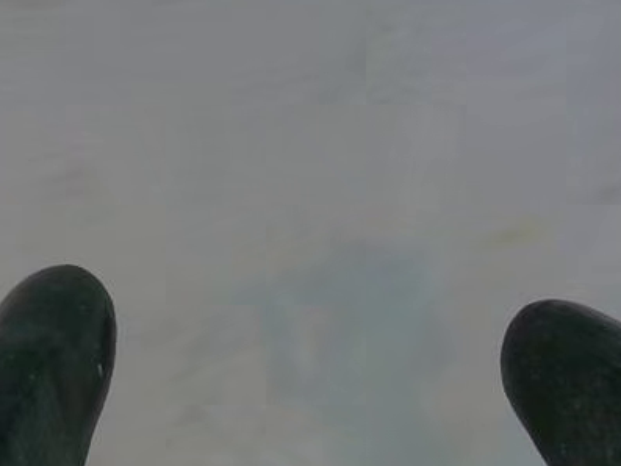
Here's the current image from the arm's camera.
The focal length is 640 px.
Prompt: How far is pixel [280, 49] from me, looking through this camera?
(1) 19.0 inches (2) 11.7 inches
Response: 2

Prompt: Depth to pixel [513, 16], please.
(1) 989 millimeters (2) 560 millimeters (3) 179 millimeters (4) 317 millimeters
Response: 4

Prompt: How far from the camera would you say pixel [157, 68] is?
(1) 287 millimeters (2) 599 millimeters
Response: 1

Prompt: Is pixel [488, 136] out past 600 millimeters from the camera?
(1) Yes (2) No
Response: 2

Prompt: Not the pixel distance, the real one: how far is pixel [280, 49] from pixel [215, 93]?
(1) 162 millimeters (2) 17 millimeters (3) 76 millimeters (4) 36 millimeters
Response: 4

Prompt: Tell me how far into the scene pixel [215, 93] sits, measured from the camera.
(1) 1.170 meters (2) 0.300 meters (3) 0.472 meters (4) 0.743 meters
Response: 2

